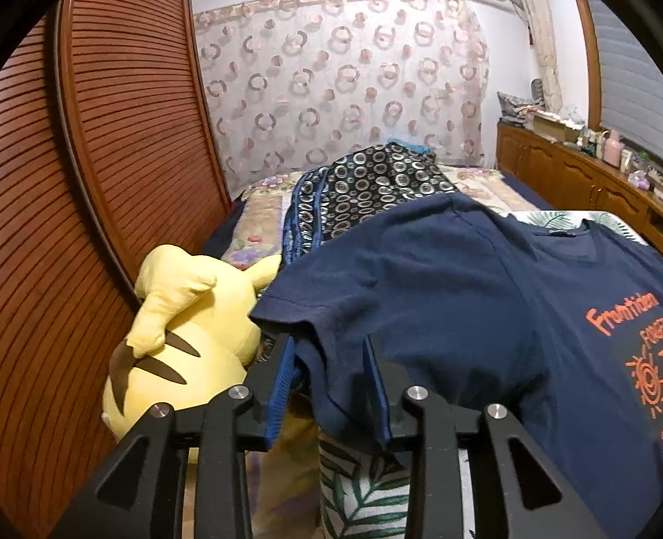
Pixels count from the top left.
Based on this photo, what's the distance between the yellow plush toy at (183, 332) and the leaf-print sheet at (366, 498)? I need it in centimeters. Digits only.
33.2
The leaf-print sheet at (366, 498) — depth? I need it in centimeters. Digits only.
10.9
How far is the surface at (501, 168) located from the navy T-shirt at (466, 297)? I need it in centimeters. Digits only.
225.3
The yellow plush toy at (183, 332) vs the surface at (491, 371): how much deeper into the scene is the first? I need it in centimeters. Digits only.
23.6
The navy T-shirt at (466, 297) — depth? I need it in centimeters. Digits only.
14.3
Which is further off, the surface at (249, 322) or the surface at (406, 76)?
surface at (406, 76)
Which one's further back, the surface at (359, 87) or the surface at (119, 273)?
surface at (359, 87)
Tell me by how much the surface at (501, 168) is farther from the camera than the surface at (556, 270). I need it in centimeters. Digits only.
155.6
